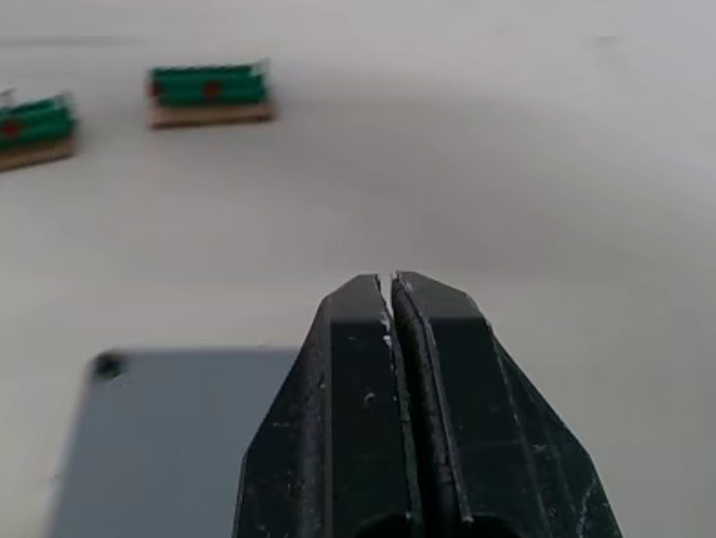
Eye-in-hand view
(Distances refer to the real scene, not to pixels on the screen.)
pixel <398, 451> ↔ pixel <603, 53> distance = 29.2 cm.
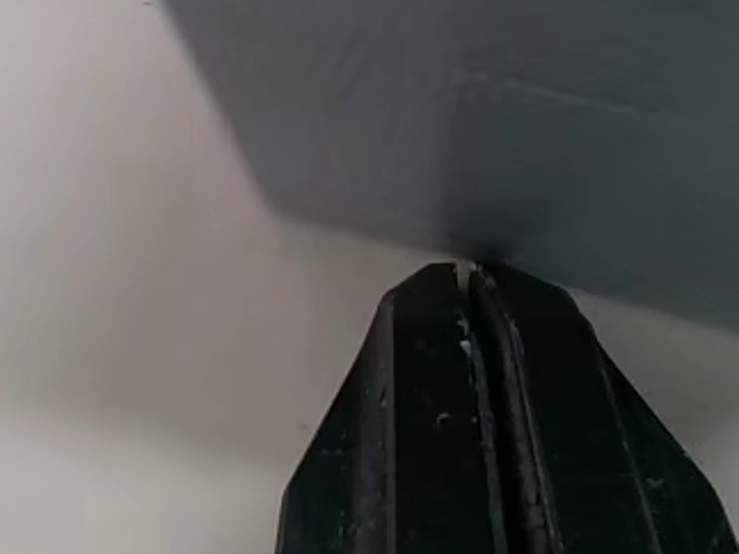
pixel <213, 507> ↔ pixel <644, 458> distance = 4.4 cm.
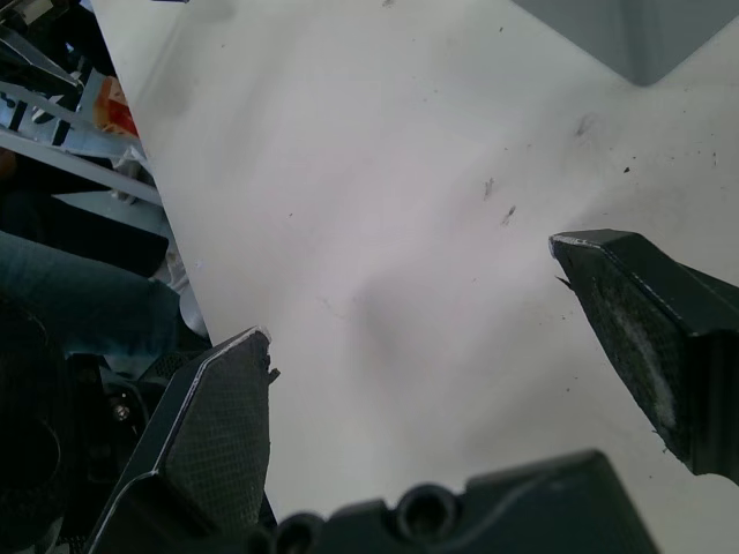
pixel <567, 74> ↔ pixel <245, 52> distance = 14.7 cm.
